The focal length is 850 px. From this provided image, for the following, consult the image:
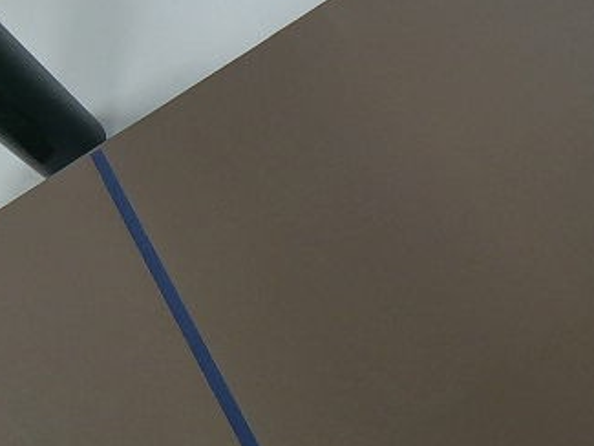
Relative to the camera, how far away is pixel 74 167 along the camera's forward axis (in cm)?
67.7

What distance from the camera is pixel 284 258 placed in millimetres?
595

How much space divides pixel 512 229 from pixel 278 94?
8.27 inches

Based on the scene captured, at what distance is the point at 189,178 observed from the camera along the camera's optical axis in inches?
25.33

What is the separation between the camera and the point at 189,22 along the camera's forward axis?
84.0 centimetres

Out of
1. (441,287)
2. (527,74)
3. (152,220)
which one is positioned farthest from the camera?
(152,220)

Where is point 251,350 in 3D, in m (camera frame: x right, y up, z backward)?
(-0.030, -0.085, -0.575)

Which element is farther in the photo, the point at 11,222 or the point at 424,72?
the point at 11,222

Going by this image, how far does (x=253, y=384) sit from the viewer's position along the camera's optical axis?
564mm

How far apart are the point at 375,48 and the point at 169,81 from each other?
9.84 inches

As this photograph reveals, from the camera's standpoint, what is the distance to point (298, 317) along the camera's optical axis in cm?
57.4

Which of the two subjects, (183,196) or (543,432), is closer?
(543,432)

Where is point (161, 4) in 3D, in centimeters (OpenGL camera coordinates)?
(-13.2, 21.5, -86.0)

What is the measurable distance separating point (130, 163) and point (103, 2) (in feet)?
0.95

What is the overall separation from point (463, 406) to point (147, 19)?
52.4 centimetres

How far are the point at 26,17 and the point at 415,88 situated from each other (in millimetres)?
472

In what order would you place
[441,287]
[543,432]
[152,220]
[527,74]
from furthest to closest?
[152,220]
[527,74]
[441,287]
[543,432]

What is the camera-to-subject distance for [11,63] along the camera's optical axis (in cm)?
69.2

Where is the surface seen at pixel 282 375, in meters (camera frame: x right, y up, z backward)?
(-0.009, -0.100, -0.562)

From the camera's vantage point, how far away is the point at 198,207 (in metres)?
0.63

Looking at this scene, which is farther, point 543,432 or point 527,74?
point 527,74

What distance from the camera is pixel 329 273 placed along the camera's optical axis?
58.1 cm

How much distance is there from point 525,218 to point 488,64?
0.12 metres
